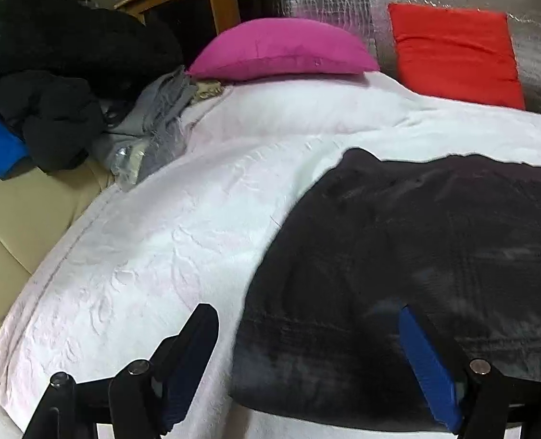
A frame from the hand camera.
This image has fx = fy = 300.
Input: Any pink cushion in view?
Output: yep
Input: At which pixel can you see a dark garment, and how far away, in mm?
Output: (476, 274), 164 millimetres
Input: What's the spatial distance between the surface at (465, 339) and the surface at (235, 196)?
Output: ~309 millimetres
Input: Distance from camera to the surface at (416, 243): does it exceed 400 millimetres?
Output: nope
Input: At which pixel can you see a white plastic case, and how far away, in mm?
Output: I don't see any white plastic case in this image.
